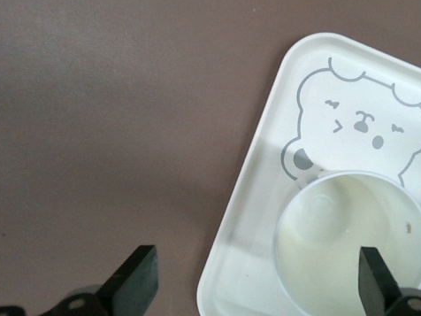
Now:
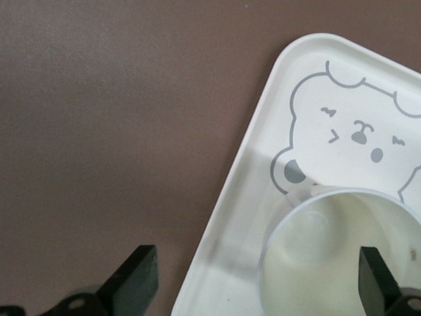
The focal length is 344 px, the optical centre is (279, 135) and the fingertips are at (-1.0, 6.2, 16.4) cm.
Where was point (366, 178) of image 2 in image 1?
[368, 163]
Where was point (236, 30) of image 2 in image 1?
[246, 32]
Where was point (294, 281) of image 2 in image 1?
[305, 256]
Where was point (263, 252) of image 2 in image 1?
[276, 232]
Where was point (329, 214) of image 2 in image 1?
[335, 196]
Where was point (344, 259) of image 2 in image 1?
[349, 237]
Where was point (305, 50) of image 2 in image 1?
[309, 48]
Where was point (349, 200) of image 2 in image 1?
[353, 183]
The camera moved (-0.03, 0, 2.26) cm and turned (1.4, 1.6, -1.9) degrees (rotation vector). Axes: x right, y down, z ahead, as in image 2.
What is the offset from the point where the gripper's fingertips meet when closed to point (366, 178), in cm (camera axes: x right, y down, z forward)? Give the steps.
Match in image 1: (368, 163)
Lens distortion: small
With the camera's turn undone = (368, 163) rotated by (-1.4, -1.6, 1.9) degrees = (357, 174)
Shift in x = 357 − 366 = -9 px, too small to triangulate
Estimated depth ≈ 22.3 cm
Right of the camera = (x − centre x) × depth / focal length = (366 − 279) × 22.3 / 344 = 5.6 cm
Down from the camera = (y − centre y) × depth / focal length = (178 − 135) × 22.3 / 344 = 2.8 cm
Offset = (right, down, depth) − fingertips = (5.6, 2.8, 22.3) − (-1.0, 6.2, 16.4) = (6.6, -3.4, 5.9) cm
Between the fingers? no
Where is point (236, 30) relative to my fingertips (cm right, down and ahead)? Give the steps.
Match in image 1: (246, 32)
Lens distortion: small
With the camera's turn undone = (246, 32) rotated by (-1.4, -1.6, 1.9) degrees = (240, 40)
Shift in y = 40 − 30 = 10 px
Pixels from centre = 40 − 135 = -95 px
Depth = (focal length × move down − pixels from centre × move ahead) / shift = (344 × 0 − (-95) × 2.26) / 10 = (0 − (-214.7)) / 10 = 214.7 / 10 = 21.5 cm
Right of the camera = (x − centre x) × depth / focal length = (236 − 279) × 21.5 / 344 = -2.7 cm
Down from the camera = (y − centre y) × depth / focal length = (30 − 135) × 21.5 / 344 = -6.6 cm
Offset = (right, down, depth) − fingertips = (-2.7, -6.6, 21.5) − (-1.0, 6.2, 16.4) = (-1.7, -12.8, 5.1) cm
Between the fingers? no
